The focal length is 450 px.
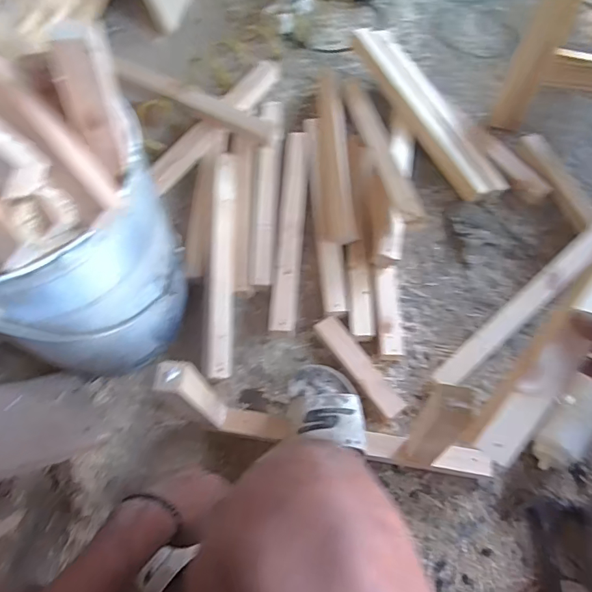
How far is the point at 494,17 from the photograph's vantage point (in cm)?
112.5

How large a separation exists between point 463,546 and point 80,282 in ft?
2.031

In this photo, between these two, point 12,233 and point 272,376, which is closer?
point 12,233

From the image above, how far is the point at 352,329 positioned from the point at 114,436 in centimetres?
41.4

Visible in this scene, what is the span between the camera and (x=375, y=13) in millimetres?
1119

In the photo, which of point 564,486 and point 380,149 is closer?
point 564,486

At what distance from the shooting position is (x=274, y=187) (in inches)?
34.35

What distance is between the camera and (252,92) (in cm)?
94.7

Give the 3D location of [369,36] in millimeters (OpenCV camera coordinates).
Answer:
(151, -535, 919)

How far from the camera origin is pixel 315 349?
76.9 cm

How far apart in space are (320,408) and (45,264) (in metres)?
0.395

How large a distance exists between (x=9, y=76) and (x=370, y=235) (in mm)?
578

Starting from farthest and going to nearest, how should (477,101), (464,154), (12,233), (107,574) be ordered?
1. (477,101)
2. (464,154)
3. (12,233)
4. (107,574)

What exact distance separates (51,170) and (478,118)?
0.885m

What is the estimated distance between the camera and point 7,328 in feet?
1.602

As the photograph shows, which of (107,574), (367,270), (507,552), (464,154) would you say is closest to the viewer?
(107,574)

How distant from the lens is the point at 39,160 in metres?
0.386

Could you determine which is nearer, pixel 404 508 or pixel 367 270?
pixel 404 508

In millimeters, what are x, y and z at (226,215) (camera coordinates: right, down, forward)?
(-129, -149, 821)

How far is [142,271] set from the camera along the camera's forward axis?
0.565 meters

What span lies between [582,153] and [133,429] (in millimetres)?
1011

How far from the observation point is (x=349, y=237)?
804 millimetres

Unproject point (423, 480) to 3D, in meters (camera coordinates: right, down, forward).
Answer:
(0.193, 0.281, 0.677)
